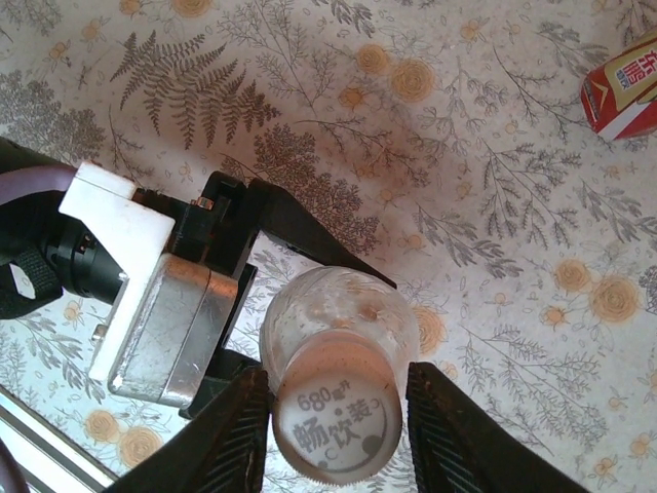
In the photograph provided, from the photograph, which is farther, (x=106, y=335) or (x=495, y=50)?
(x=495, y=50)

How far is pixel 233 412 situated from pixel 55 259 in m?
0.156

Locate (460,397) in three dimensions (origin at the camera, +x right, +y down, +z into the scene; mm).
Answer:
(23, 27, 72)

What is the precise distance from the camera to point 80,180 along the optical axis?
0.353 feet

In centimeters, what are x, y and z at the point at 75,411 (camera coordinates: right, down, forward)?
(-22.7, 14.4, 35.3)

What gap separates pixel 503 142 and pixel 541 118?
0.040 m

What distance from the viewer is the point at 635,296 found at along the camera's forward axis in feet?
1.120

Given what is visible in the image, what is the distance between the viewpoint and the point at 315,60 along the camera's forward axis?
355 millimetres

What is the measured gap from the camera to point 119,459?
1.151ft

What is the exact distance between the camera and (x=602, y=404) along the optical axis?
340 mm

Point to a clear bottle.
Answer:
(339, 318)

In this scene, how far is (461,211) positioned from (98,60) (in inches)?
13.99

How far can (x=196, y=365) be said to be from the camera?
0.376 ft

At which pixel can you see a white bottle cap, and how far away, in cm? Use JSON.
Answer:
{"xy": [336, 423], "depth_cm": 9.3}

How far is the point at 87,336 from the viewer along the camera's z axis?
1.166ft

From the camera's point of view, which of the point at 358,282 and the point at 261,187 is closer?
the point at 358,282

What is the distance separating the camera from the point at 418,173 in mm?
350

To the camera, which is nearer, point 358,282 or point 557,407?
point 358,282

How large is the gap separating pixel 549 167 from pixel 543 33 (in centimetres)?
12.0
